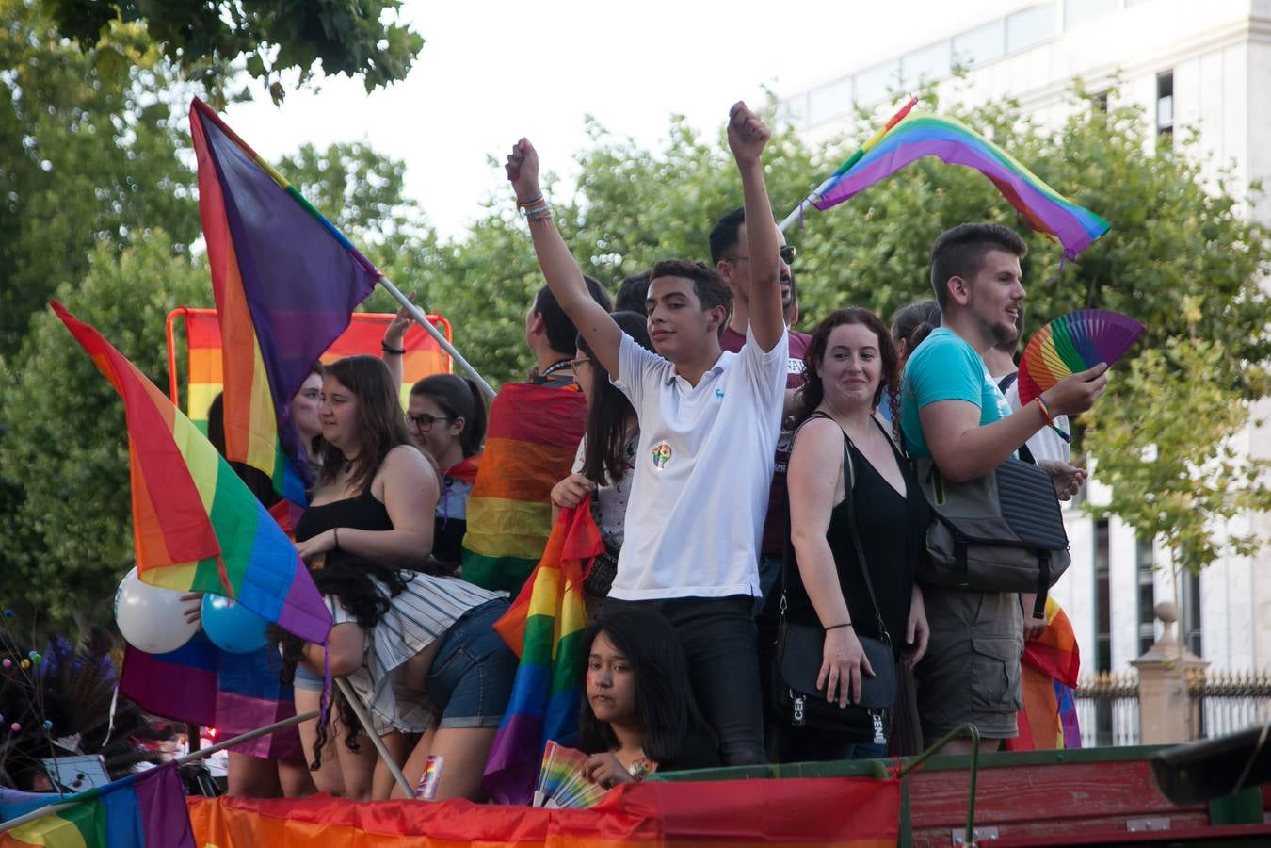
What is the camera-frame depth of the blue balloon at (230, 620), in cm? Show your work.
Edges: (201, 613), (268, 644)
Physical size across the line of sight ≈ 25.8 cm
Size in pixels = √((268 - 201)² + (644 - 613)²) = 74 px
Focal length ≈ 3340 px
Depth = focal length × physical size / size in pixels = 3340 × 25.8 / 74 = 1164.5 cm
